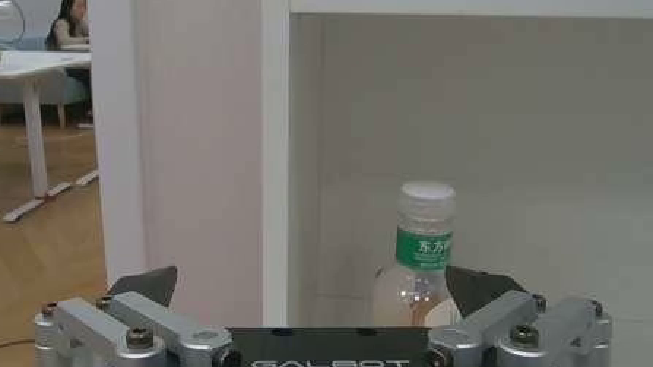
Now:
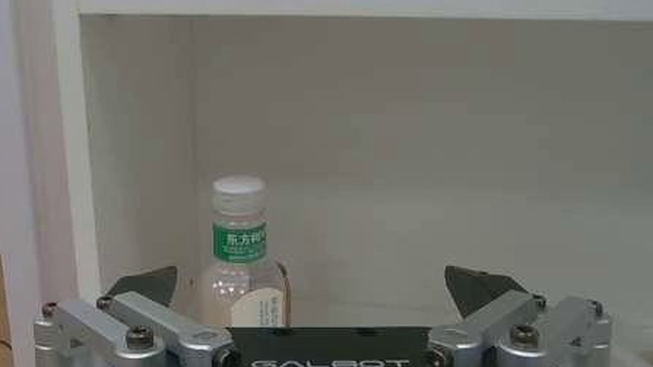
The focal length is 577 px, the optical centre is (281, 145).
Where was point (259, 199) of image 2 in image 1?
[449, 206]
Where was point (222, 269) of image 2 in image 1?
[408, 276]
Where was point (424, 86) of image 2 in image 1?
[566, 88]
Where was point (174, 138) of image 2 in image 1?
[315, 140]
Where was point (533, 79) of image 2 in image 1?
out of view
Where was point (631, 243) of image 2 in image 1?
out of view
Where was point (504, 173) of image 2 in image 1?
[645, 176]
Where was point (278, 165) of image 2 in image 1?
[407, 168]
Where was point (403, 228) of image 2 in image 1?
[535, 232]
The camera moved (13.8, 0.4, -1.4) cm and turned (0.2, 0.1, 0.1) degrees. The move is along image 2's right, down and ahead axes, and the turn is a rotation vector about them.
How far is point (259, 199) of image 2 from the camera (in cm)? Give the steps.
Same point in image 1: (449, 206)
Lens distortion: small
Without the rotation = (449, 206) rotated by (-0.2, -0.1, -0.1) degrees = (448, 208)
Disparity in x = 448 - 259 = 189 px
Pixels from centre = 448 - 281 = 167 px
Depth = (focal length * move right - pixels from centre * move ahead) / disparity = (577 * 13.8 - 167 * (-1.4)) / 189 = (7962.6 - (-233.8)) / 189 = 8196.4 / 189 = 43.4 cm
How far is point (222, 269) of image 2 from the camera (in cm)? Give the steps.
Same point in image 1: (408, 276)
Lens distortion: small
Without the rotation = (408, 276) rotated by (-0.2, -0.1, -0.1) degrees = (407, 278)
Disparity in x = 407 - 222 = 185 px
Pixels from centre = 407 - 281 = 126 px
Depth = (focal length * move right - pixels from centre * move ahead) / disparity = (577 * 13.8 - 126 * (-1.4)) / 185 = (7962.6 - (-176.4)) / 185 = 8139 / 185 = 44.0 cm
